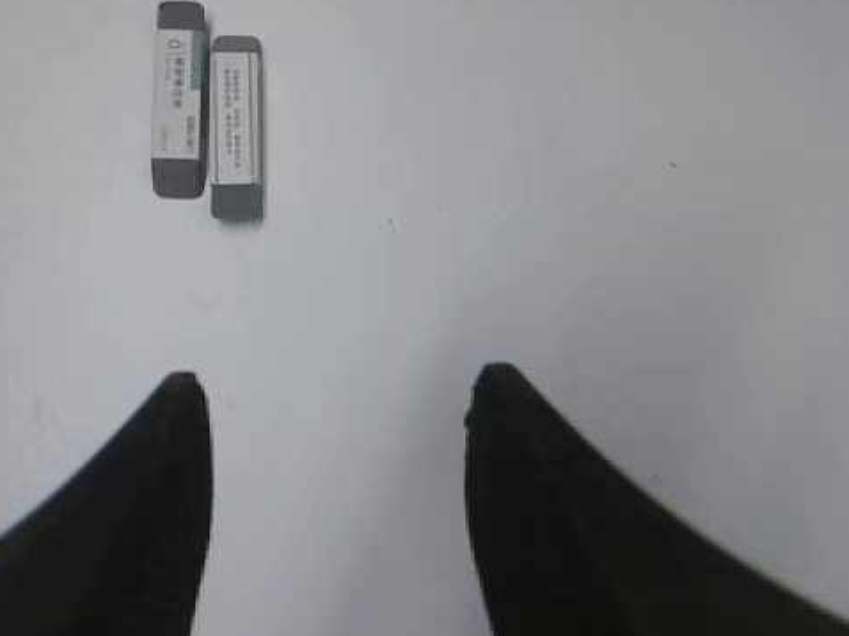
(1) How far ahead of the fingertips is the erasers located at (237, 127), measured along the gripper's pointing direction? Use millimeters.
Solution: 160
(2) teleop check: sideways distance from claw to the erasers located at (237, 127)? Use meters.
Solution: left 0.030
